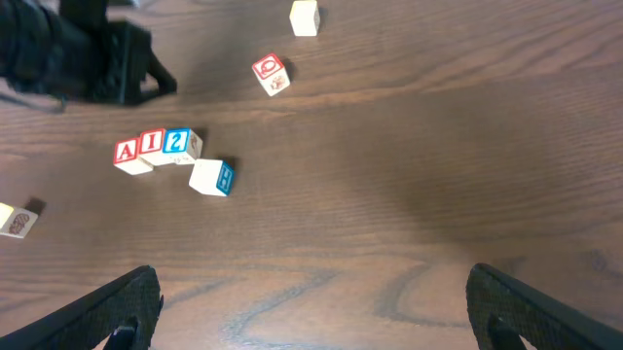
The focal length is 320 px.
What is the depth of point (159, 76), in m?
0.321
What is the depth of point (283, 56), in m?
0.402
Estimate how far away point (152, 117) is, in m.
0.406
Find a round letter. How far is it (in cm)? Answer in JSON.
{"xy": [271, 74], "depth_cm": 35.7}
